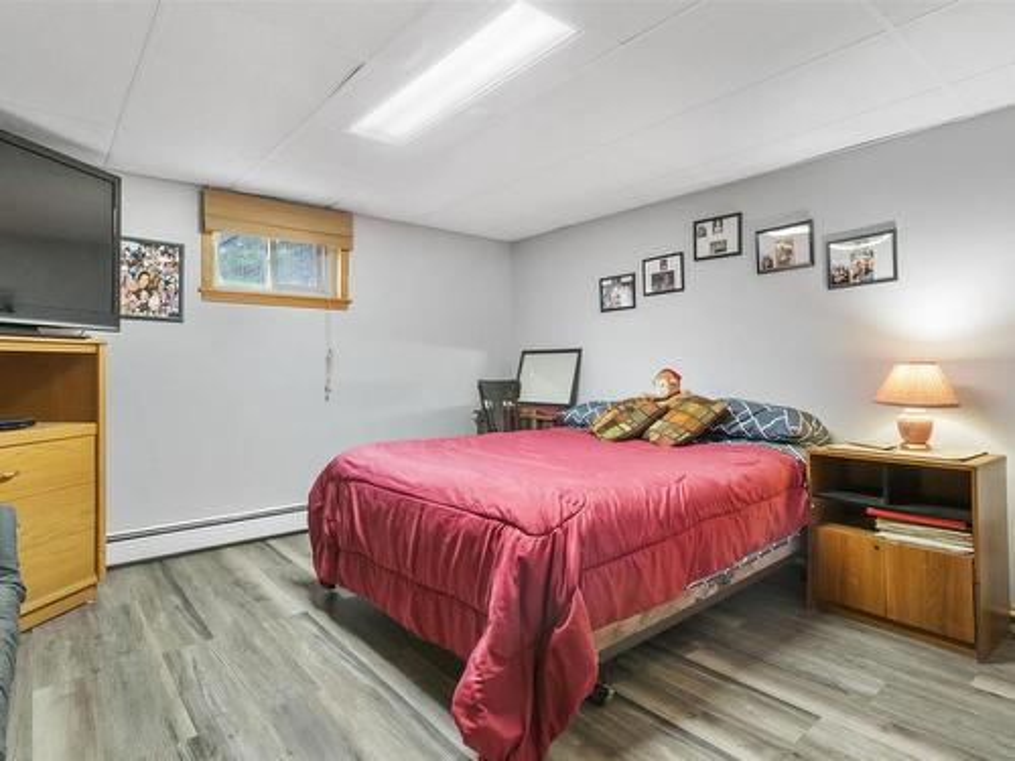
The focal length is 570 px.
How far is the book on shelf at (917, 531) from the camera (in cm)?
229.9
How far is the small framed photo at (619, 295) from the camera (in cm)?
415.8
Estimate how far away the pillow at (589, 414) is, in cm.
390.3
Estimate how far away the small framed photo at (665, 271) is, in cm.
384.6
